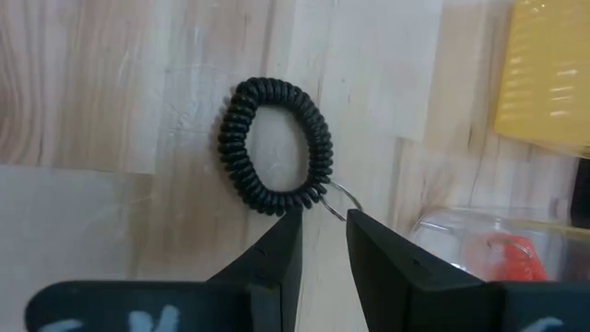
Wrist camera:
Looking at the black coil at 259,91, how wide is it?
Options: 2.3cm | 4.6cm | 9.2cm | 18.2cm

4.6cm

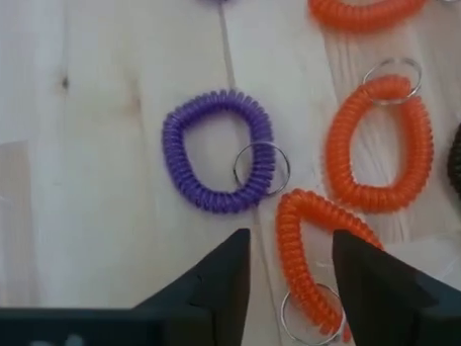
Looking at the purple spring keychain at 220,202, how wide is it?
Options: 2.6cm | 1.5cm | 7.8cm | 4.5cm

4.5cm

